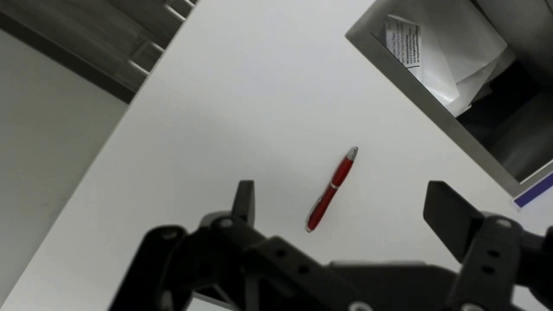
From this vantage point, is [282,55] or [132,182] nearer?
[282,55]

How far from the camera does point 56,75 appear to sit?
98.6 centimetres

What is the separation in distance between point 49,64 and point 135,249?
2.968 feet

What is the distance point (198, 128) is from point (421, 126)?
0.804 feet

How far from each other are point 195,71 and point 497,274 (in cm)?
27.4

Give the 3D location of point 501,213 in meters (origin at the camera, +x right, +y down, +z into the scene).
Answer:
(0.317, 0.080, 0.451)

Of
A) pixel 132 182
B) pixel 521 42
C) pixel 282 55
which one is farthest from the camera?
pixel 521 42

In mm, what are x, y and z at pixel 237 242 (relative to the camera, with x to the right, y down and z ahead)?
(-13, 28, 104)

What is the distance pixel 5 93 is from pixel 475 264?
1.084 meters

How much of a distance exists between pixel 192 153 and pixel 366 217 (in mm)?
239

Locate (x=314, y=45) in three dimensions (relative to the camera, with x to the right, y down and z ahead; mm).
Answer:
(33, -104, 295)

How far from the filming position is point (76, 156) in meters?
0.801

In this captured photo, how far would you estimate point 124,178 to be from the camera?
0.346 meters

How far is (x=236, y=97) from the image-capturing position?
31.2cm

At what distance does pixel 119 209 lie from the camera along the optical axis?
1.204 ft

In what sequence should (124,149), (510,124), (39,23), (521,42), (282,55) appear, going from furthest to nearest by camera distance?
(39,23), (510,124), (521,42), (124,149), (282,55)

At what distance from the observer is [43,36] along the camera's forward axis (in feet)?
3.486

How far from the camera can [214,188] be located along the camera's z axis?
14.47 inches

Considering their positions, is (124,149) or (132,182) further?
(132,182)

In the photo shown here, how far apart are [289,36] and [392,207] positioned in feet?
0.849

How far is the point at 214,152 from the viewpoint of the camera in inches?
13.48

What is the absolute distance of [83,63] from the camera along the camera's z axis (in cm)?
110.1

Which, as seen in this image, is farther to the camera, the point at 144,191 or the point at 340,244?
the point at 340,244
